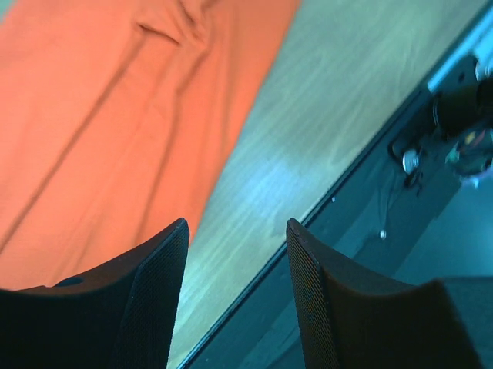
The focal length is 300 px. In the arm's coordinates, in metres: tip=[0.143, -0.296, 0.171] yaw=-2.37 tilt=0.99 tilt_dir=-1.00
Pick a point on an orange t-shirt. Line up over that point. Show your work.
Orange t-shirt: pixel (127, 95)
Going straight down, the gripper lands at: (197, 219)
Gap right in the picture ≈ -0.069 m
Gap up in the picture ≈ 0.119 m
Picture right, in the arm's axes = (cos(yaw), sin(yaw)) = (cos(-2.37), sin(-2.37)) = (-0.717, -0.697)
Picture up, in the arm's axes = (-sin(yaw), cos(yaw)) = (0.697, -0.717)
Move = gap right × picture right + gap up × picture up = -0.069 × (-0.717, -0.697) + 0.119 × (0.697, -0.717) = (0.132, -0.037) m
Goal = tip + move = (0.143, -0.296) + (0.132, -0.037) = (0.275, -0.333) m
Length of the move = √(0.132² + (-0.037)²) = 0.137 m
Lined up to begin with (within 0.02 m)? 0.137 ≥ 0.02, so no
